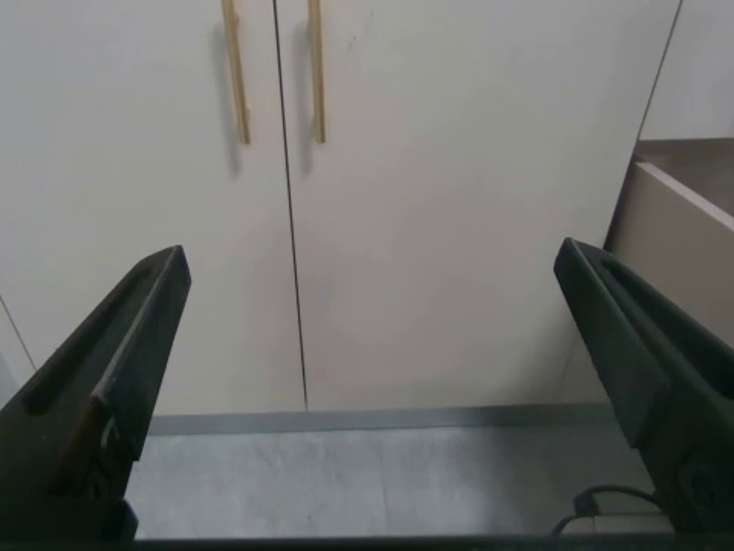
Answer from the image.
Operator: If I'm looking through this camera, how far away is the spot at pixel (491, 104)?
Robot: 53 cm
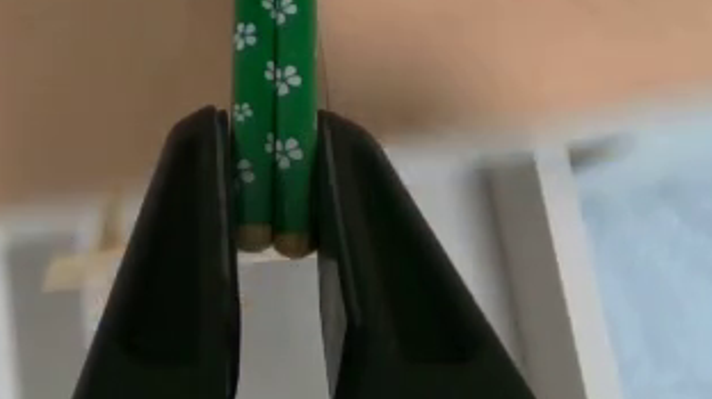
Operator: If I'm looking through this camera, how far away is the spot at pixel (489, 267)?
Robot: 54 cm
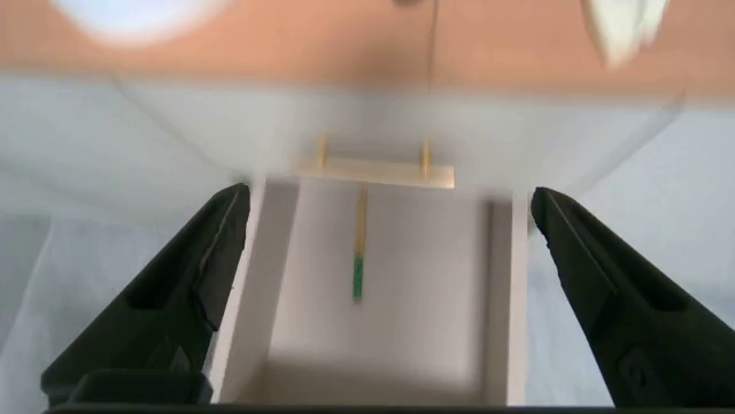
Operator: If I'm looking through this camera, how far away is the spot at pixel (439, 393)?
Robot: 52 cm
